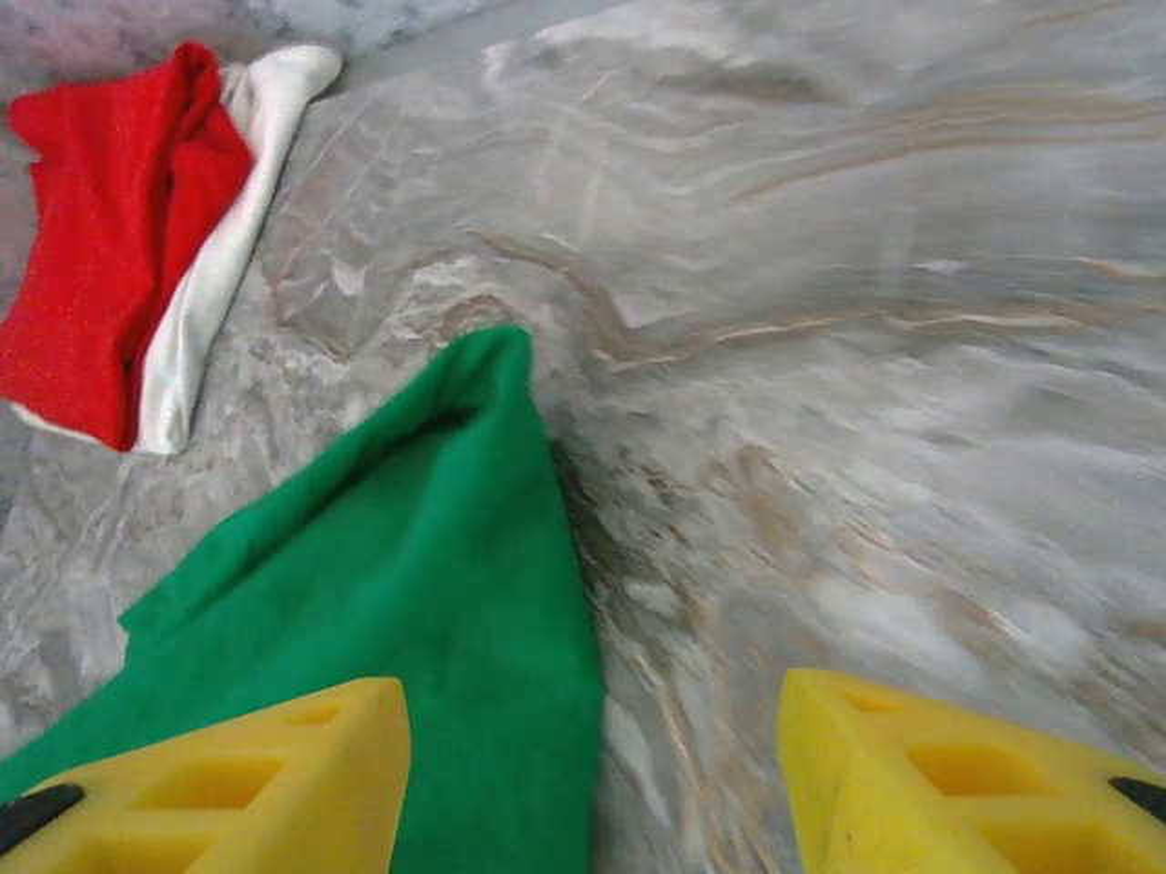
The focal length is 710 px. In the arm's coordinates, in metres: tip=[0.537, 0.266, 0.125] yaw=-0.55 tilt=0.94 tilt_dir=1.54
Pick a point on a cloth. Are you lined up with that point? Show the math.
Cloth: pixel (143, 164)
Where the gripper would land, going straight down: (823, 691)
Gap right in the image ≈ -0.296 m
Gap up in the image ≈ 0.259 m
Image right, in the arm's axes = (cos(yaw), sin(yaw)) = (cos(-0.55), sin(-0.55)) = (0.853, -0.523)
Image up, in the arm's axes = (-sin(yaw), cos(yaw)) = (0.523, 0.853)
Move = gap right · image right + gap up · image up = -0.296 · (0.853, -0.523) + 0.259 · (0.523, 0.853) = (-0.117, 0.376) m
Goal = tip + move = (0.537, 0.266) + (-0.117, 0.376) = (0.420, 0.642) m
Distance to move = √((-0.117)² + 0.376²) = 0.394 m
Lined up (within 0.02 m)? 0.394 ≥ 0.02, so no
